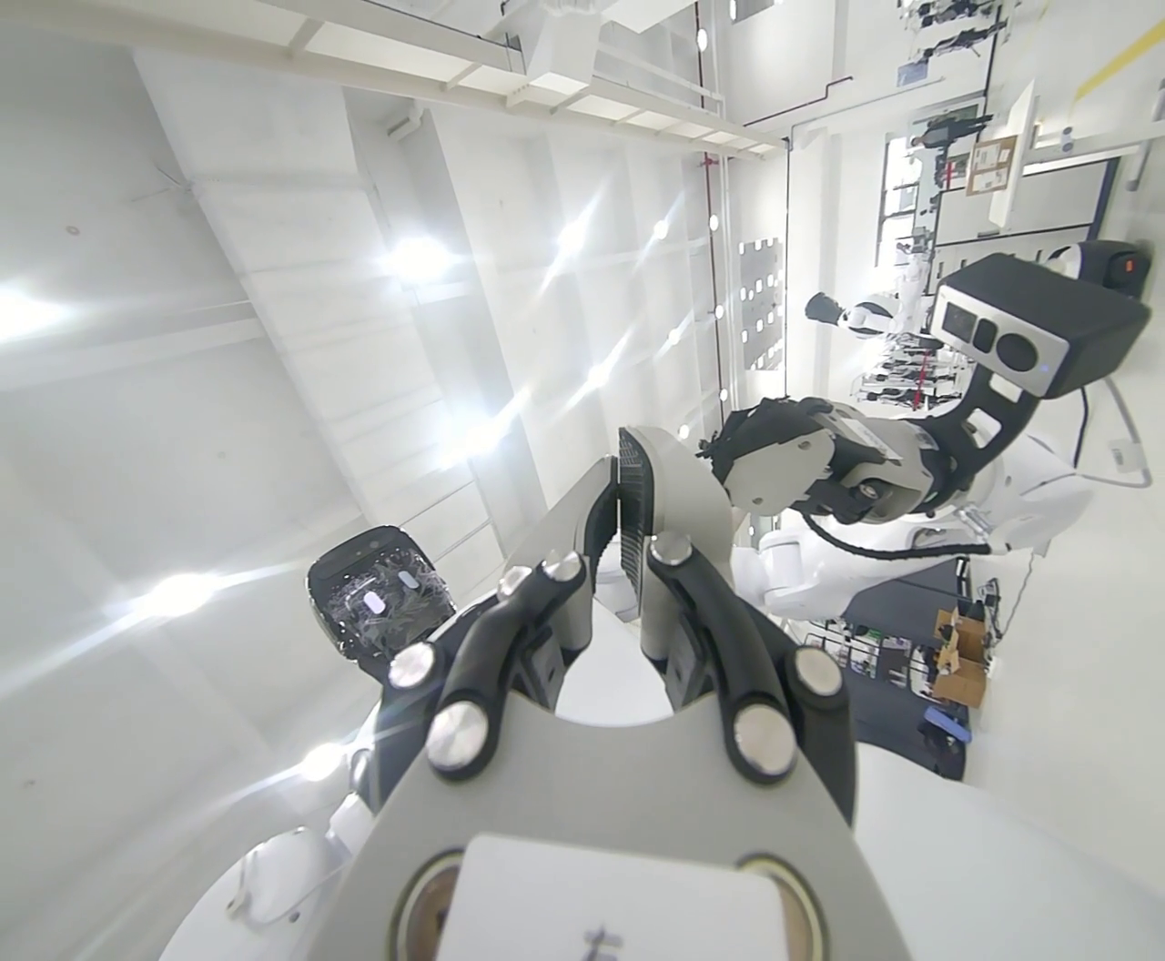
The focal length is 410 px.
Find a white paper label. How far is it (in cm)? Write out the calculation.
Location: (523, 899)
Opposite edges: (454, 897), (779, 897)
Apparent span = 779 - 454 = 325 px
Physical span ≈ 3.5 cm
Depth = focal length · physical span / apparent span = 410 · 3.5 / 325 = 4.4 cm
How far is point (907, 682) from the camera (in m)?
3.756
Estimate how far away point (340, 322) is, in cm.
378.6
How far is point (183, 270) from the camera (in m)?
3.299
